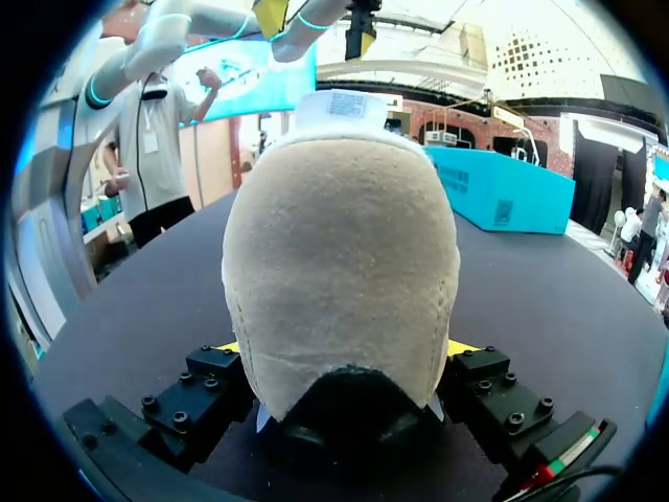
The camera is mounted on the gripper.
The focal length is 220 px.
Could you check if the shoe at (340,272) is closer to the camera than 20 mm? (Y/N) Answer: N.
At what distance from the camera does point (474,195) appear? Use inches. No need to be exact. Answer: Its depth is about 14 in.
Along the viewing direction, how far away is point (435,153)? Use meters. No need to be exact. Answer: It's roughly 0.50 m from the lens.
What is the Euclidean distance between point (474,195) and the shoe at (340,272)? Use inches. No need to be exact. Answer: About 16 in apart.
